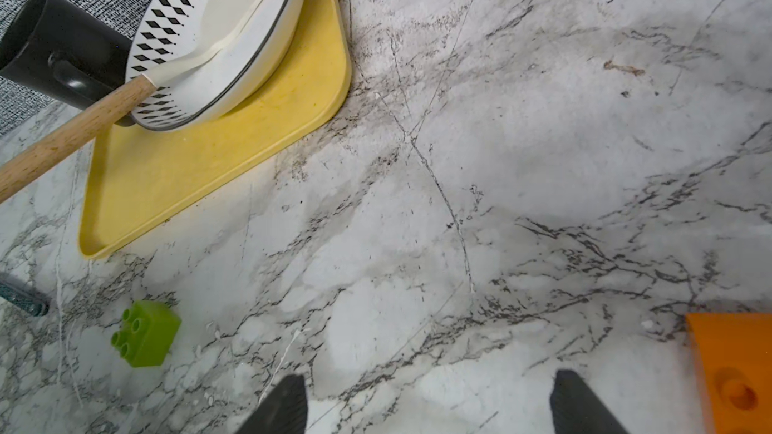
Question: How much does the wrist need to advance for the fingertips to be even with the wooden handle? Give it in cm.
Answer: ~18.7 centimetres.

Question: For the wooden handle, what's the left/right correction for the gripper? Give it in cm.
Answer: 28.0 centimetres to the left.

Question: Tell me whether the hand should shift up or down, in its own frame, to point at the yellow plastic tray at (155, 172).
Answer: Down.

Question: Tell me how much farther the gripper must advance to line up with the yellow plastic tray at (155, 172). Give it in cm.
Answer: ~25.0 centimetres.

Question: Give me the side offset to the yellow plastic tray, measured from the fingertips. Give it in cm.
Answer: 25.2 centimetres to the left.

